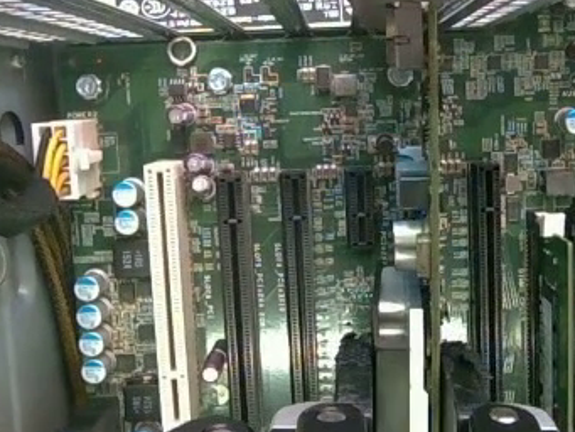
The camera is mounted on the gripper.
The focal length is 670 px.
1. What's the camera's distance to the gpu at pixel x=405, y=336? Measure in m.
Around 0.141 m.
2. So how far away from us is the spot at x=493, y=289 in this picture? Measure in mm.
Around 216 mm.
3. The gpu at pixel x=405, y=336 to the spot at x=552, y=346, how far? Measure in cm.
Around 9.0 cm.
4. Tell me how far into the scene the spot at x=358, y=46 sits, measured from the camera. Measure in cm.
Around 21.0 cm.
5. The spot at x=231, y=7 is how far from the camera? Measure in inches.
Around 6.2 in.
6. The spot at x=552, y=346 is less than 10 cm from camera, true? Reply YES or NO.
NO.
